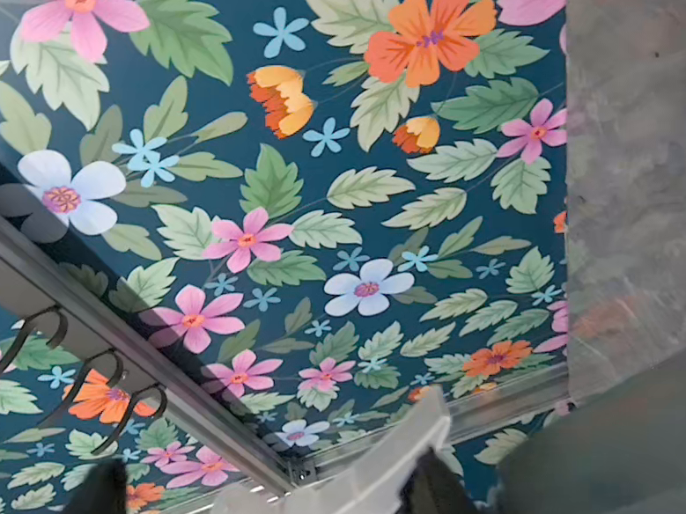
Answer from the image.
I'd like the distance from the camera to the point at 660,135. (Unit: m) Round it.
0.31 m
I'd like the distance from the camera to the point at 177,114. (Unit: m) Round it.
0.34 m
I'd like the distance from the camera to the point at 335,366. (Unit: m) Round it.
0.67 m
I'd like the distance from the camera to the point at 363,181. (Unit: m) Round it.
0.44 m
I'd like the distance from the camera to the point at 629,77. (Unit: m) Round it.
0.32 m
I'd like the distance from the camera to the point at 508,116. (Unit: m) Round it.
0.43 m
